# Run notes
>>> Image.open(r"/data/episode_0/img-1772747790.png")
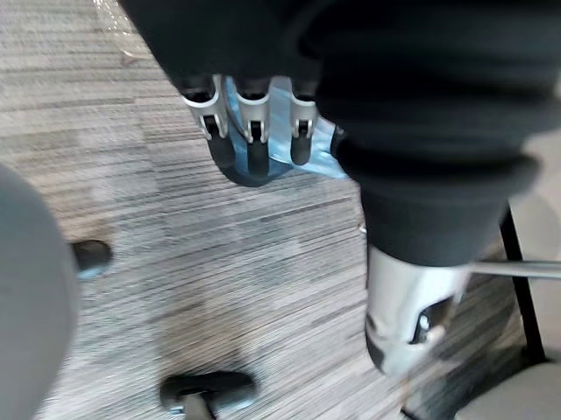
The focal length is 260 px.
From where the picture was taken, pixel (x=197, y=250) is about 0.542 m away.
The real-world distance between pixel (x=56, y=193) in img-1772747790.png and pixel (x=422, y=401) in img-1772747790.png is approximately 1.021 m.
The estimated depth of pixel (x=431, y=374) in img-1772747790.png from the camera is 0.783 m.
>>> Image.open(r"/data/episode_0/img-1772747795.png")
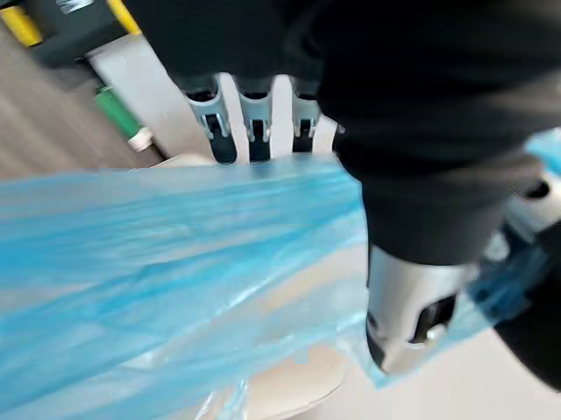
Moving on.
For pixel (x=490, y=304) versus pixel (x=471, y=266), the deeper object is pixel (x=490, y=304).
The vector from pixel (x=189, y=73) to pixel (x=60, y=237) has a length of 0.159 m.
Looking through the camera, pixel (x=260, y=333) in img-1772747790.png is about 0.586 m away.
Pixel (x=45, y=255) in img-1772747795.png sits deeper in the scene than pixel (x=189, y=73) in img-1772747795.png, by 0.090 m.
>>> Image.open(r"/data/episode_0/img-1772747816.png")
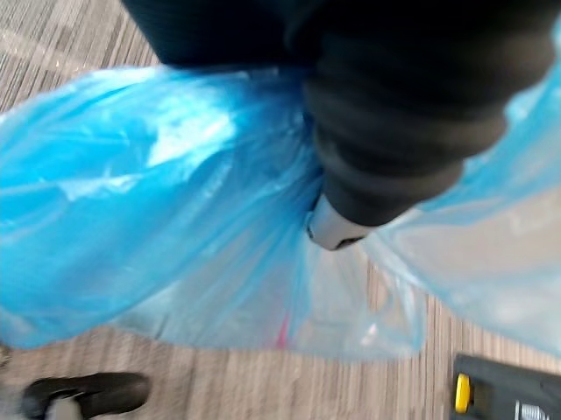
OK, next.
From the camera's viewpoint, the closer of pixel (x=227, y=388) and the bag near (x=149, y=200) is the bag near (x=149, y=200).
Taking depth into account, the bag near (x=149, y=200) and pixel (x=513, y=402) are 1.287 m apart.
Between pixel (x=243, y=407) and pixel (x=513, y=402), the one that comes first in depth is pixel (x=243, y=407).
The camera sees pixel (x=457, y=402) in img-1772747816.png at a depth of 1.015 m.
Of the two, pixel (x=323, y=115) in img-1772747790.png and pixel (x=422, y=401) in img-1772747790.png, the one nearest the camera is pixel (x=323, y=115) in img-1772747790.png.
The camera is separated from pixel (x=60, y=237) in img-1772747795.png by 0.166 m.
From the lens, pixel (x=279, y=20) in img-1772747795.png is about 0.051 m away.
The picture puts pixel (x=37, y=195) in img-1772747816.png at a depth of 0.095 m.
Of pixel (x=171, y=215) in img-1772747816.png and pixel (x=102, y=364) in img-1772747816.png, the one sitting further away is pixel (x=102, y=364) in img-1772747816.png.
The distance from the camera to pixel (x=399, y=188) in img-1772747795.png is 0.050 m.
